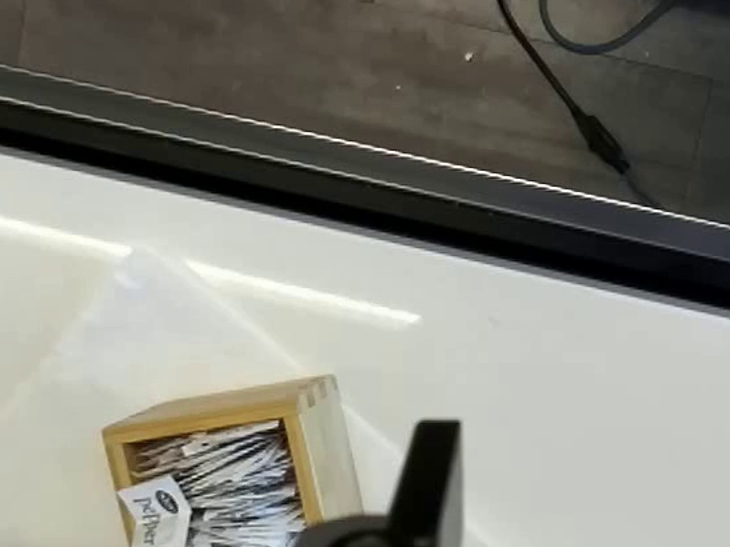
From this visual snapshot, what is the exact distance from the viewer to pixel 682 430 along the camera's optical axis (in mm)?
457

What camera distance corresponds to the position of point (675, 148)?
1.28m

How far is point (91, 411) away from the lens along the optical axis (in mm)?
532

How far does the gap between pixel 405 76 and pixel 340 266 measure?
0.89 metres

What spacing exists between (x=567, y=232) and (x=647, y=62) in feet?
2.75

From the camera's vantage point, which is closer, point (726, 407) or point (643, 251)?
point (726, 407)

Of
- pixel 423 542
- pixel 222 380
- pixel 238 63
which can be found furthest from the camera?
pixel 238 63

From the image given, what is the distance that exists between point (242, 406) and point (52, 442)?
0.14 m

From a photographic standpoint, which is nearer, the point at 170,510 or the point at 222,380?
the point at 170,510

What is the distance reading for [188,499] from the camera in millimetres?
454

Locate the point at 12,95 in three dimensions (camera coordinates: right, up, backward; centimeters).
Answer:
(-18.3, 9.3, -57.2)

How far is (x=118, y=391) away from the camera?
52.8 centimetres

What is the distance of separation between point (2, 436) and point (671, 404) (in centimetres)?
34.6

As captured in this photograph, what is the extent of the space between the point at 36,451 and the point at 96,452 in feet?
0.11

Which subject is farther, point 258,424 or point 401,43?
point 401,43

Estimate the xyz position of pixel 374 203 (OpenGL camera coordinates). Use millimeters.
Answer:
(6, 38, -550)

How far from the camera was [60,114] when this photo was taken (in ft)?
1.85

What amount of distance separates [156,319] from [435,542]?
1.355 ft

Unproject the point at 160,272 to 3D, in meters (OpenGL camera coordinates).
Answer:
(-0.100, -0.001, -0.518)

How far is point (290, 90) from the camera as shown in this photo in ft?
4.53

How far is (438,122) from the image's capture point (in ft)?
4.39

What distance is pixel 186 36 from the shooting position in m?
1.41

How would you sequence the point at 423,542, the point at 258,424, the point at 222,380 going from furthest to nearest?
1. the point at 222,380
2. the point at 258,424
3. the point at 423,542
